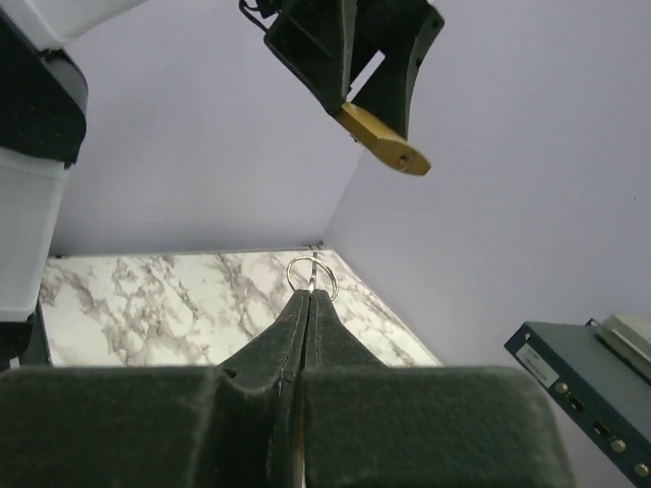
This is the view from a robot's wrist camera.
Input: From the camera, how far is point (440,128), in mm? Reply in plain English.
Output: In this image, the depth of point (440,128) is roughly 887 mm.
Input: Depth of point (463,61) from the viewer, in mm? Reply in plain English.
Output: The range from the camera to point (463,61) is 841 mm.
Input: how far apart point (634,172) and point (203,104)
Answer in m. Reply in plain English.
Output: The segment joining point (634,172) and point (203,104) has a length of 0.737 m.
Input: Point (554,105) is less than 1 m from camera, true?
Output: Yes
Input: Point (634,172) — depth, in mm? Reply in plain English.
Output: The depth of point (634,172) is 641 mm.
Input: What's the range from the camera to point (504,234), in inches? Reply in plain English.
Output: In camera coordinates, point (504,234) has a depth of 31.4 in.
